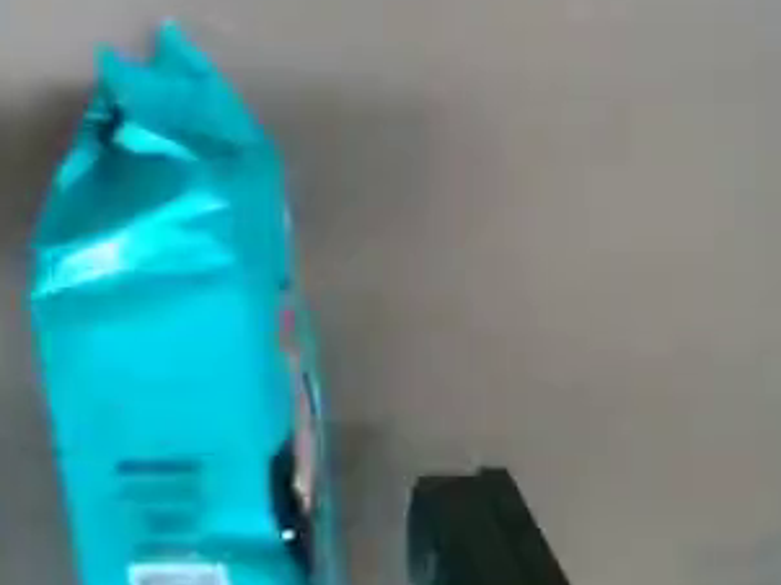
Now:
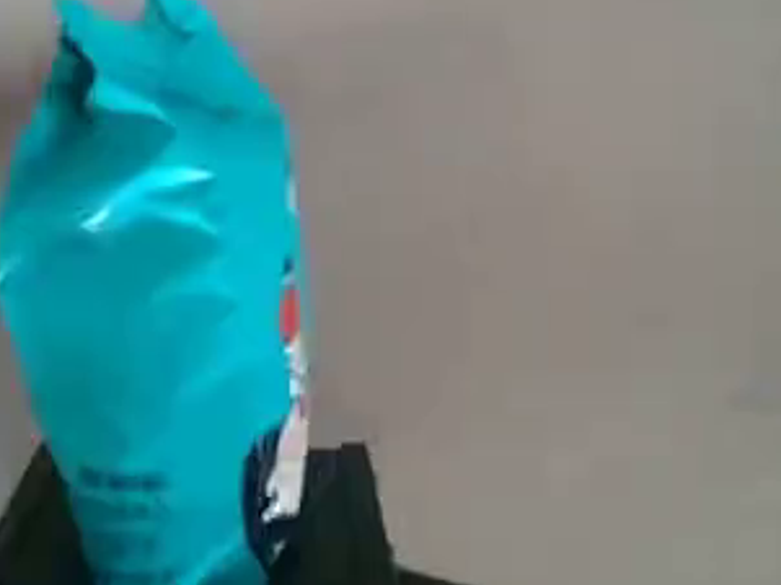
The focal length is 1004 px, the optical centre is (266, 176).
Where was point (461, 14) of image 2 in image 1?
[313, 74]
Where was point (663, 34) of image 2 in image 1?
[590, 127]
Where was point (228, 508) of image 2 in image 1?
moved
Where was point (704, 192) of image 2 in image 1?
[637, 339]
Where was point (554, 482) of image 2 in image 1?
out of view
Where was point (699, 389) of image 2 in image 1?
out of view
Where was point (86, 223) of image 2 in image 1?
moved
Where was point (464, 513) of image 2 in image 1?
out of view
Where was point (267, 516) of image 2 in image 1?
on the gripper
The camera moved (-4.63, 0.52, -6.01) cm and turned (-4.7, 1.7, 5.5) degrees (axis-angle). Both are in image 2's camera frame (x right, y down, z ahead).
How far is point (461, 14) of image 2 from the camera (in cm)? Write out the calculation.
Same point in image 1: (313, 74)
Lens distortion: small
Without the rotation = (313, 74) rotated by (4.7, -1.7, -5.5) degrees = (270, -13)
Disparity in x = 270 - 461 = -191 px
Pixels from centre = 270 - 266 = 4 px
Depth = (focal length × move right - pixels from centre × move ahead) / disparity = (1004 × (-4.63) - 4 × (-6.01)) / (-191) = (-4648.52 - (-24.04)) / (-191) = -4624.48 / (-191) = 24.2 cm
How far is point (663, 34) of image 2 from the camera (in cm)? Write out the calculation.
Same point in image 1: (590, 127)
Lens distortion: small
Without the rotation = (590, 127) rotated by (4.7, -1.7, -5.5) degrees = (550, 15)
Disparity in x = 550 - 663 = -113 px
Pixels from centre = 550 - 266 = 284 px
Depth = (focal length × move right - pixels from centre × move ahead) / disparity = (1004 × (-4.63) - 284 × (-6.01)) / (-113) = (-4648.52 - (-1706.84)) / (-113) = -2941.68 / (-113) = 26.0 cm
